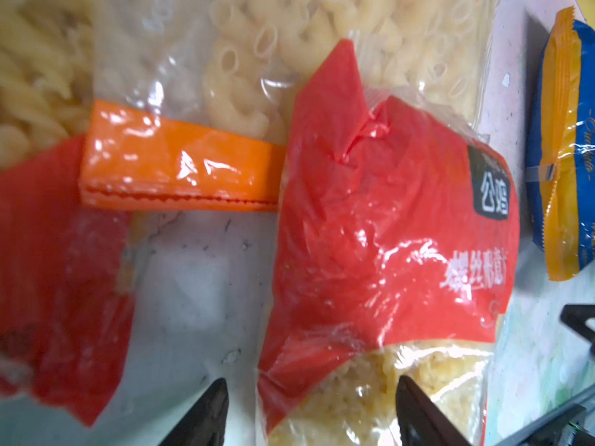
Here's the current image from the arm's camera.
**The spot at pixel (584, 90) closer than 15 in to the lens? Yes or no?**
yes

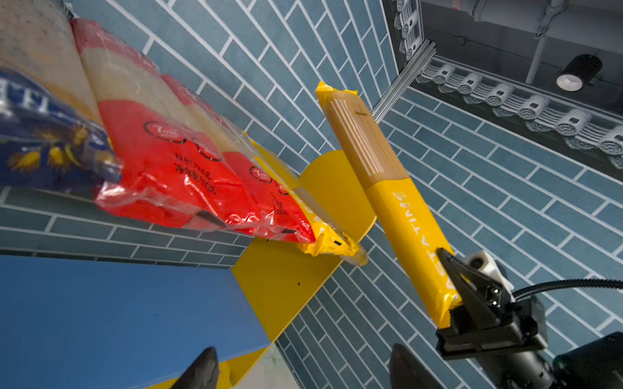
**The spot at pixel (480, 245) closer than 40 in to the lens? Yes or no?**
yes

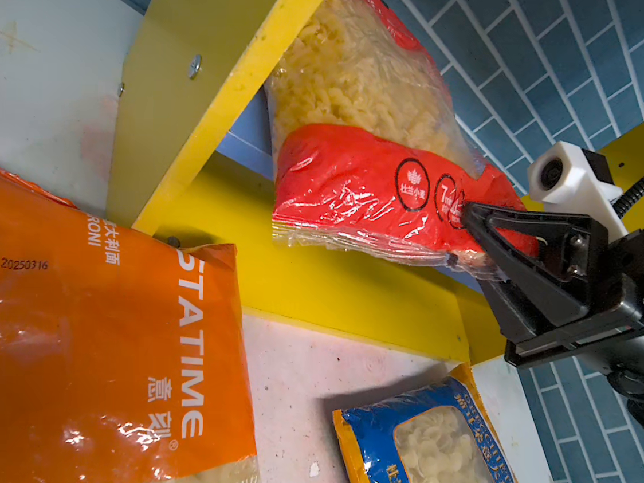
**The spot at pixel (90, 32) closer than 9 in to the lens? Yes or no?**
no

